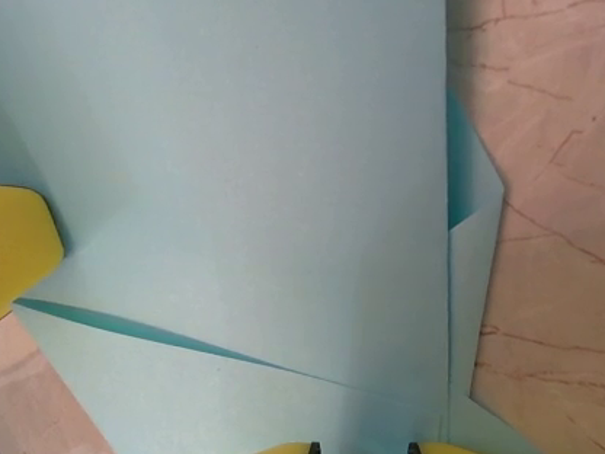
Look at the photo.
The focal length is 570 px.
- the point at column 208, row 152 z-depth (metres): 0.097
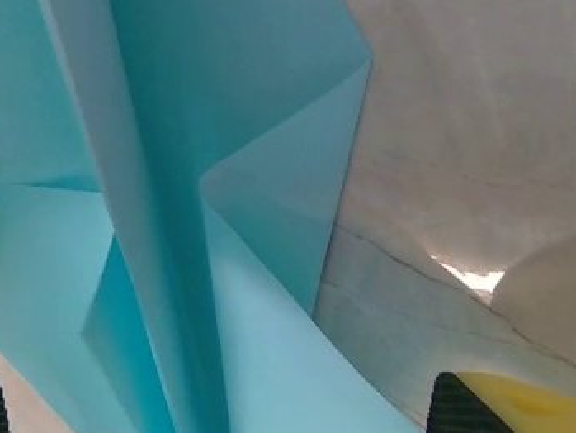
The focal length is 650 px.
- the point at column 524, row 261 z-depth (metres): 0.101
